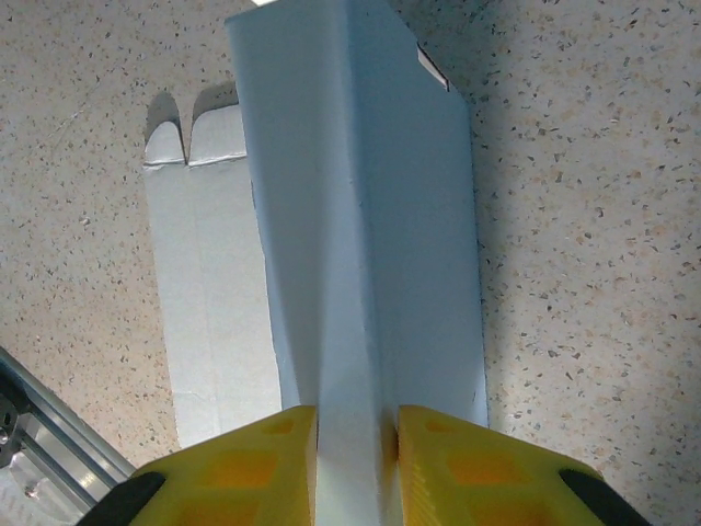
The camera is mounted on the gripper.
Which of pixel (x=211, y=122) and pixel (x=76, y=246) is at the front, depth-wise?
Pixel (x=211, y=122) is the nearer one.

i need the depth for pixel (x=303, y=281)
Close to 3.5 inches.

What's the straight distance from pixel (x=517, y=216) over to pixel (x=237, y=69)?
roughly 5.7 inches

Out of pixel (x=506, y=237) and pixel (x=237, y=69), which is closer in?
Pixel (x=237, y=69), it seems.

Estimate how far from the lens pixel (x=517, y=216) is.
7.5 inches.

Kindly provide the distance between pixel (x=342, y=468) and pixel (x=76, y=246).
About 11.2 inches, straight-line.

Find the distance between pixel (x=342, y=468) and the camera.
3.5 inches.

